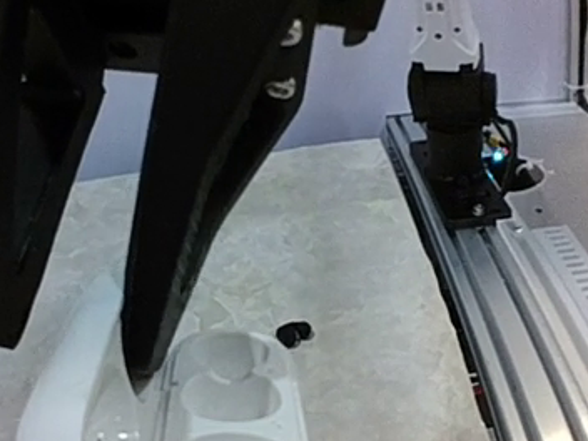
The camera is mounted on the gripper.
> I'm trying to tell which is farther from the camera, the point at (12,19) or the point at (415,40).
the point at (415,40)
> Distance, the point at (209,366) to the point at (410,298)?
37.9cm
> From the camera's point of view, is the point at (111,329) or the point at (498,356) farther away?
the point at (498,356)
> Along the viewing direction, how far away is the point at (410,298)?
45.6cm
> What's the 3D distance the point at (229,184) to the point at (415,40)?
43.3cm
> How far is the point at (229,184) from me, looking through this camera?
11.3cm
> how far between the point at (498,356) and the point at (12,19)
38.2cm
